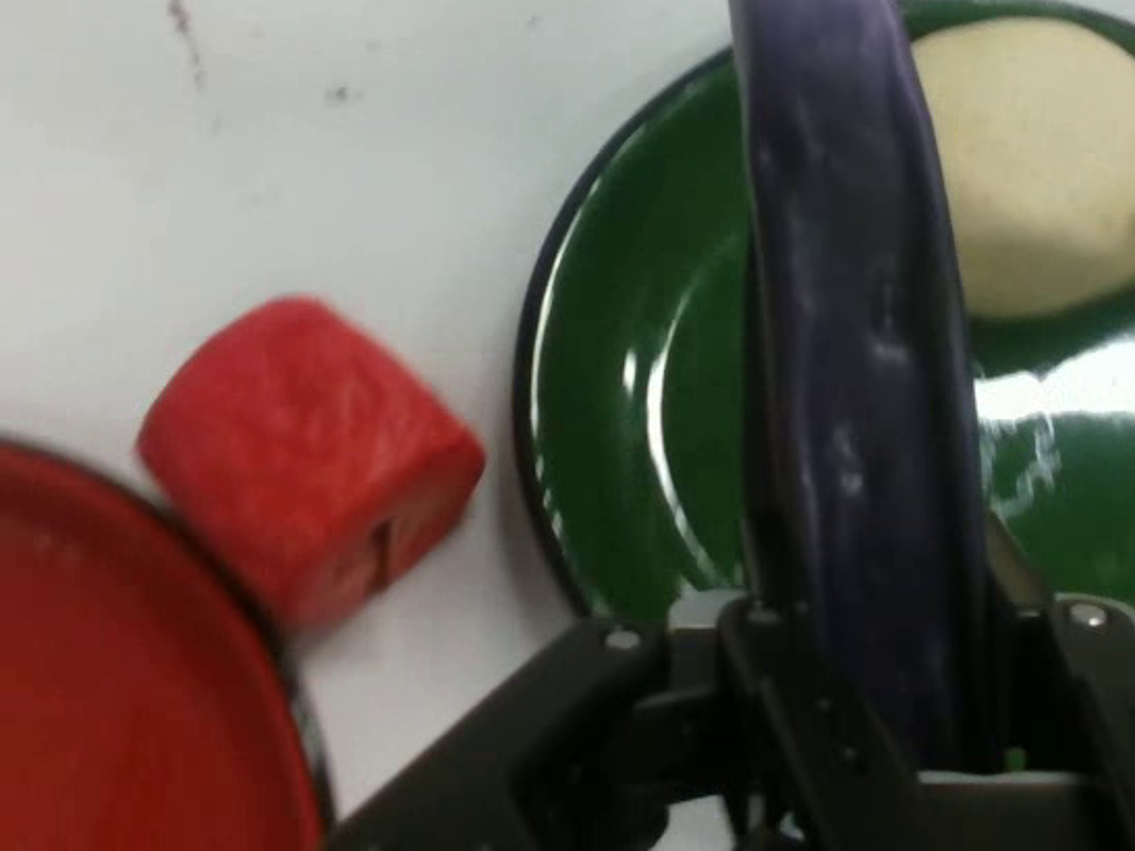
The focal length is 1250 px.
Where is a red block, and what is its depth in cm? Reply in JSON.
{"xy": [312, 459], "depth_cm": 27.8}
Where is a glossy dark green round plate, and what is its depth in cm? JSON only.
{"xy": [621, 397], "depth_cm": 32.4}
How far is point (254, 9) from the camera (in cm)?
38.1
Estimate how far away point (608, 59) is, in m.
0.372
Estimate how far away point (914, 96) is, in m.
0.163
